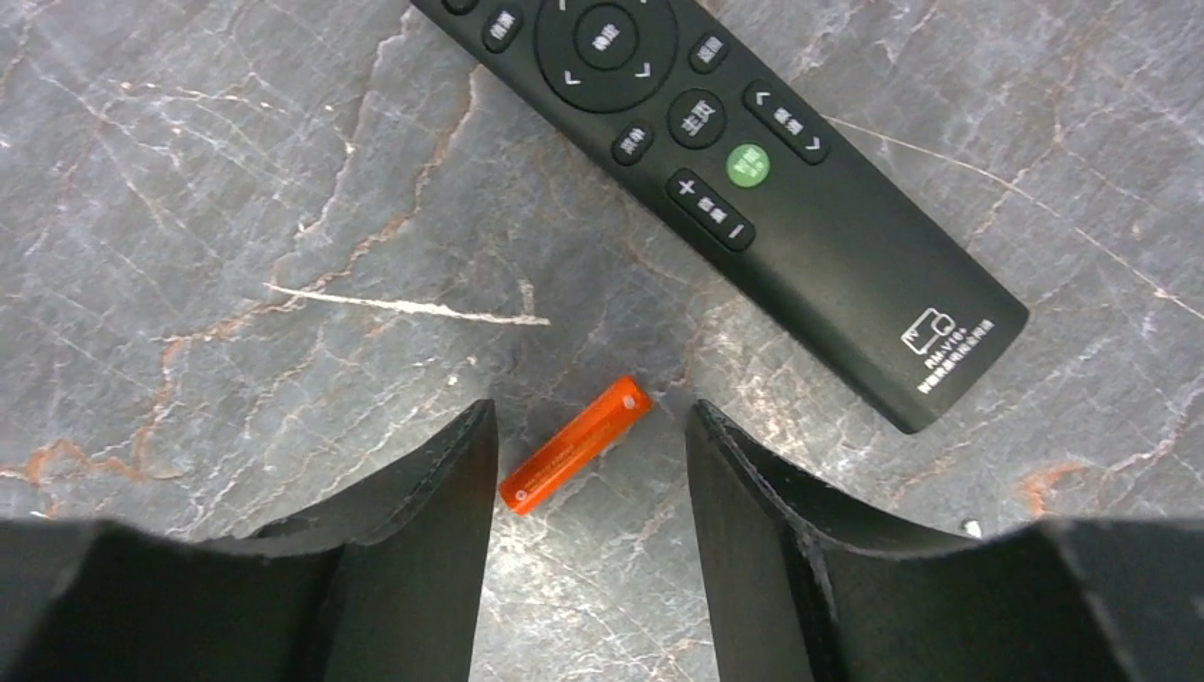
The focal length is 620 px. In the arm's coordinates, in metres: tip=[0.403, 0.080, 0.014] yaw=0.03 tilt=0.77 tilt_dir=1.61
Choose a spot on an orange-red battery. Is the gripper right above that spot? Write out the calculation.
Orange-red battery: pixel (575, 445)
Spot straight below the gripper: (592, 412)
Offset right in the picture ≈ -0.004 m
Offset up in the picture ≈ -0.007 m
Picture right, in the arm's axes = (cos(yaw), sin(yaw)) = (cos(0.03), sin(0.03)) = (1.000, 0.030)
Picture up, in the arm's axes = (-sin(yaw), cos(yaw)) = (-0.030, 1.000)
Move = offset right × picture right + offset up × picture up = -0.004 × (1.000, 0.030) + (-0.007) × (-0.030, 1.000) = (-0.004, -0.007) m
Goal = tip + move = (0.403, 0.080) + (-0.004, -0.007) = (0.399, 0.073) m
Distance to move = √((-0.004)² + (-0.007)²) = 0.008 m
Lined up (within 0.02 m)? 0.008 < 0.02, so yes
